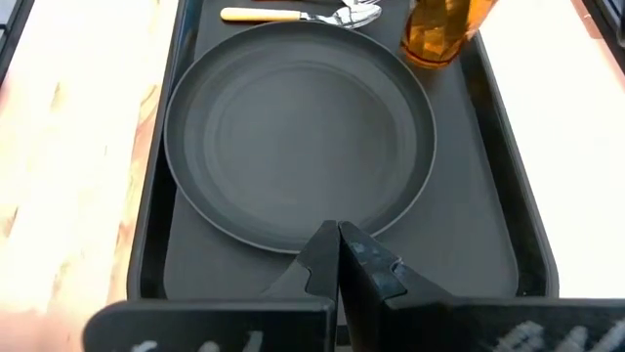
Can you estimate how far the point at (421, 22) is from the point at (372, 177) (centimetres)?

About 16.5 centimetres apart.

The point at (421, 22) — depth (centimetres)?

Maybe 31.8 centimetres.

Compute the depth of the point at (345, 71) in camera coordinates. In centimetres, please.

Roughly 35.6 centimetres from the viewpoint.

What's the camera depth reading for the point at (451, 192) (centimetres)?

The camera is 31.4 centimetres from the point at (451, 192).

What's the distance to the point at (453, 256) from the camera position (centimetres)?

Estimated at 28.8 centimetres.

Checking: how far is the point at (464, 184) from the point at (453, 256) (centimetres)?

Roughly 7.6 centimetres.

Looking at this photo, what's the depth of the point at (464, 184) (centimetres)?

Roughly 31.8 centimetres.

